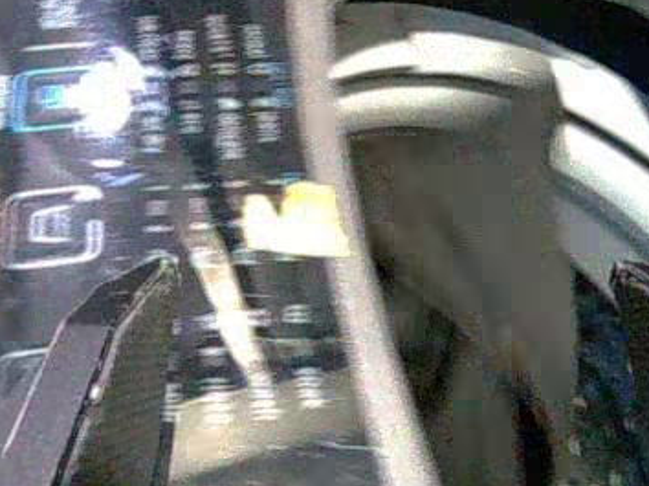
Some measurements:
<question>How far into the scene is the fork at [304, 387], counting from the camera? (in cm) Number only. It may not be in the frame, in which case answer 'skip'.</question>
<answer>skip</answer>
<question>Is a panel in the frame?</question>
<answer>yes</answer>
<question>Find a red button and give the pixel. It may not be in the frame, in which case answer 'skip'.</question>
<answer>skip</answer>
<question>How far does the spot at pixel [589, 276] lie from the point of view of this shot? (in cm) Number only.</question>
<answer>47.3</answer>
